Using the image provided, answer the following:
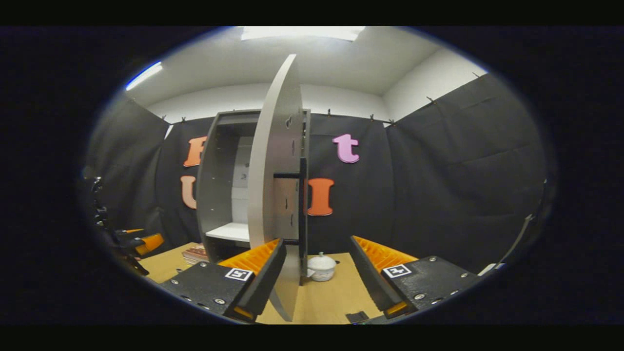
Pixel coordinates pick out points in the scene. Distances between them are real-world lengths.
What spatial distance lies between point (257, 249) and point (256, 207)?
0.044 m

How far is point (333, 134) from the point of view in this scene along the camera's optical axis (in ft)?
3.226

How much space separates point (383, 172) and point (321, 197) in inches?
20.25

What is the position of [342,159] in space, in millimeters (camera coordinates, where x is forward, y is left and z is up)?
(974, -207, 215)

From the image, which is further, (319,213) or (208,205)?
(319,213)

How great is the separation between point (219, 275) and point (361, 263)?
10.8 centimetres

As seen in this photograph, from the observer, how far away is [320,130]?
97.5 centimetres

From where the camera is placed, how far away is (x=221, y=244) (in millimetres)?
575

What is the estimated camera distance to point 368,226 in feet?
3.206

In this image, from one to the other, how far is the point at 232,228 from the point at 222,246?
137 mm

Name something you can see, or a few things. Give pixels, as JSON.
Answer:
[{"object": "white lidded pot", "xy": [321, 267]}]

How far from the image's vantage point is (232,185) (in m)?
0.776

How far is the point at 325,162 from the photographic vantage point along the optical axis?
958 mm

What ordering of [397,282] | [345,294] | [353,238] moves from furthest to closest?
[345,294] > [353,238] > [397,282]

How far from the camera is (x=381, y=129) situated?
1.024 meters

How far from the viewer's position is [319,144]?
3.155 feet

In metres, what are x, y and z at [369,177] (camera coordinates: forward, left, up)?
(0.993, -0.403, 0.076)

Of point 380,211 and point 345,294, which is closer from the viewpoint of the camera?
point 345,294
